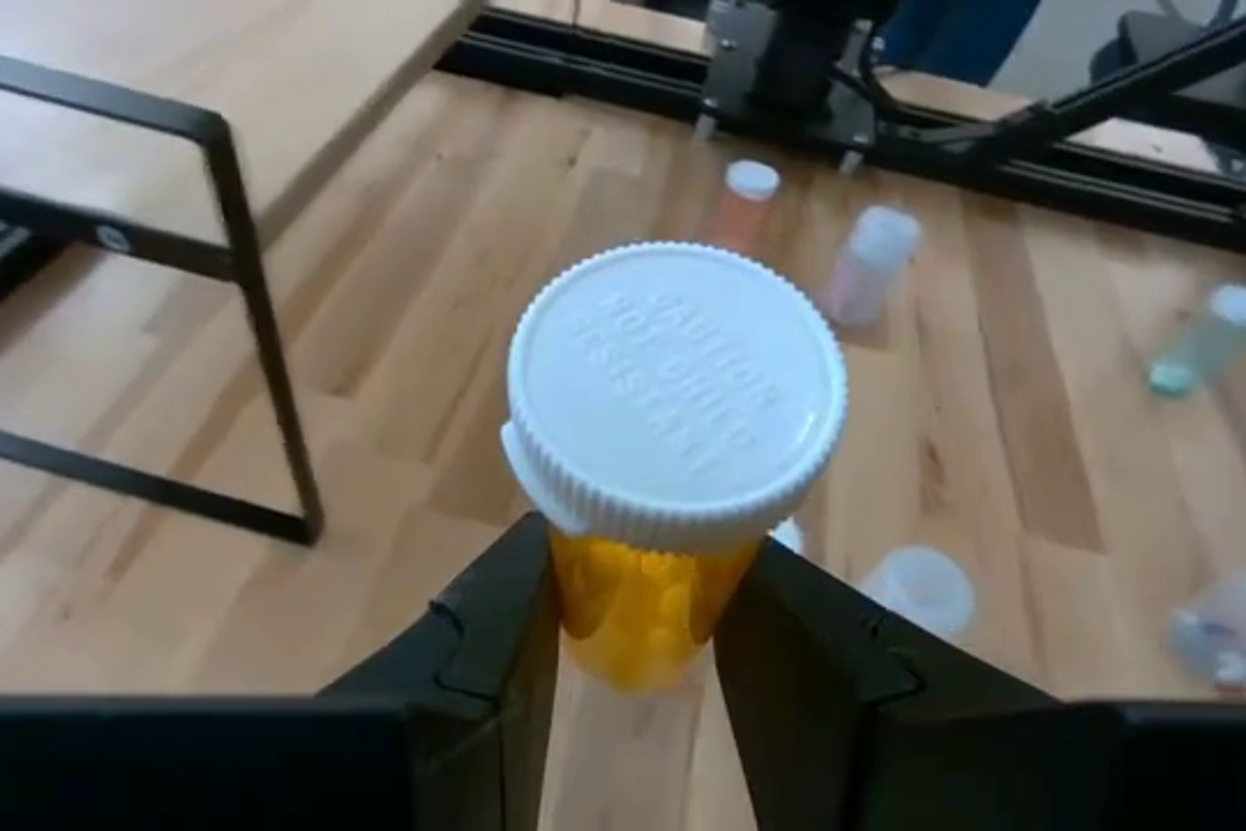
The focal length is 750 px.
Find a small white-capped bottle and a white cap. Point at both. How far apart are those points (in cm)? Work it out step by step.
Small white-capped bottle: pixel (882, 243), depth ~ 38.3 cm
White cap: pixel (677, 388), depth ~ 6.2 cm
Gap in the image plane ~ 17.3 cm
Depth gap = 38.3 - 6.2 = 32.1 cm
Total distance = sqrt(gap in the image plane**2 + depth gap**2) = sqrt(17.3**2 + 32.1**2) = 36.5 cm
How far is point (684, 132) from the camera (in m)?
0.539
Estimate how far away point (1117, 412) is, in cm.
40.3
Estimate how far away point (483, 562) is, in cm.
8.6
